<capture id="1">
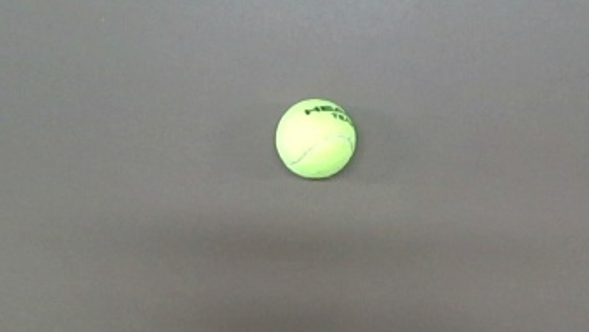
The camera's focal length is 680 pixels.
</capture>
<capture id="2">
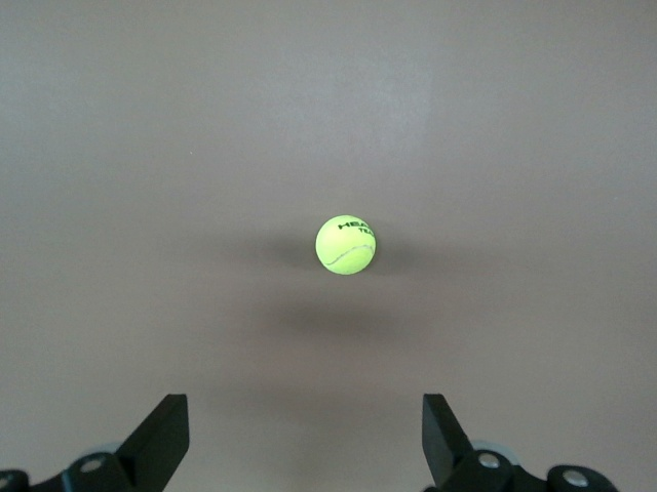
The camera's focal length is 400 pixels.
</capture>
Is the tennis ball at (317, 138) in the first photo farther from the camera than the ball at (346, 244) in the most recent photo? Yep
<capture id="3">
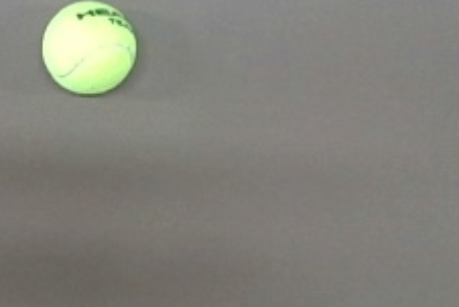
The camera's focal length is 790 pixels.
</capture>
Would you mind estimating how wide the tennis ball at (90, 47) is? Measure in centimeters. 6.6 centimetres
